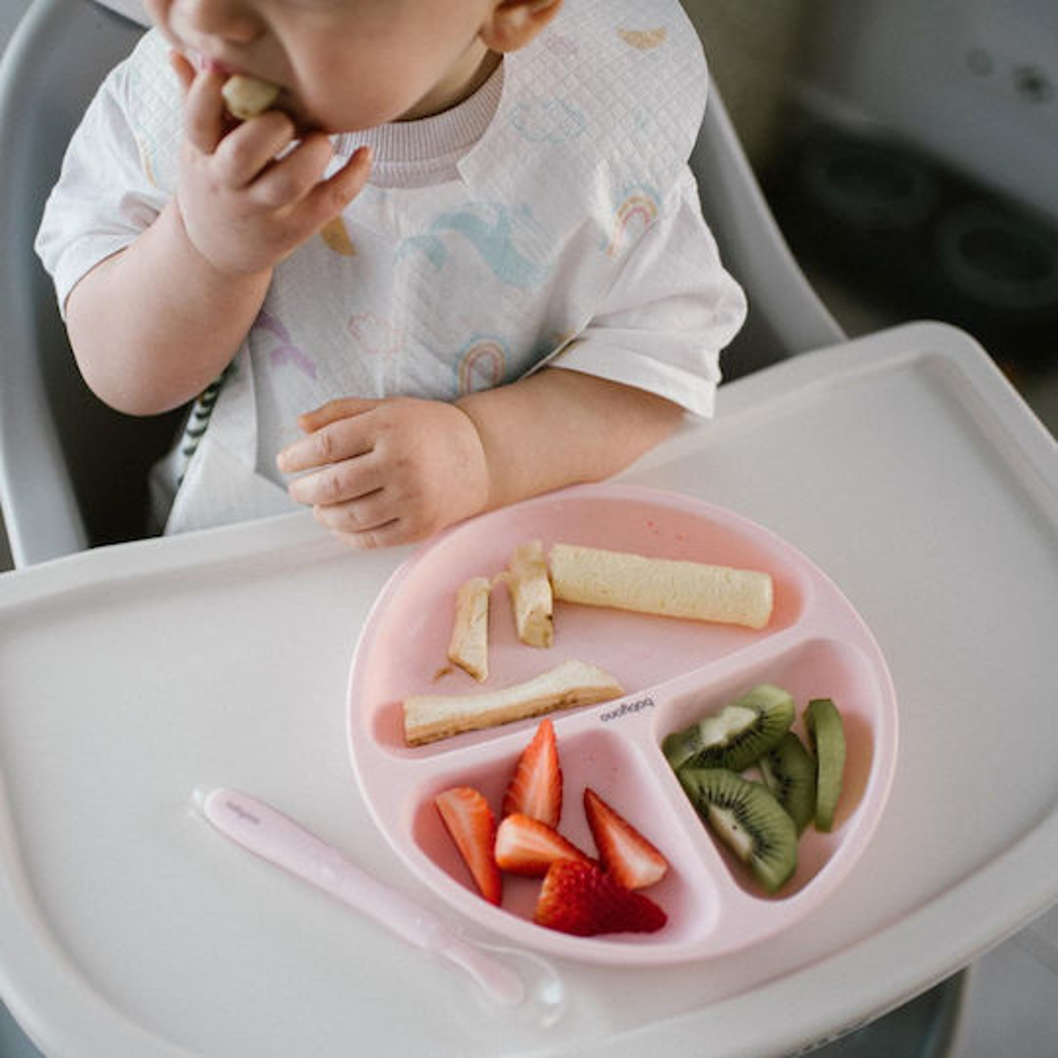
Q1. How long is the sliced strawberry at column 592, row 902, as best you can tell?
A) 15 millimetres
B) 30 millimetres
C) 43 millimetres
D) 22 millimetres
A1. C) 43 millimetres

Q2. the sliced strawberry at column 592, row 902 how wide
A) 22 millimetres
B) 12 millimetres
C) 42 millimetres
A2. A) 22 millimetres

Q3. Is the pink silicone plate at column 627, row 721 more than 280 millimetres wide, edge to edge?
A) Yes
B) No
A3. B) No

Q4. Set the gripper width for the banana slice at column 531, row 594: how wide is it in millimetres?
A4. 14 millimetres

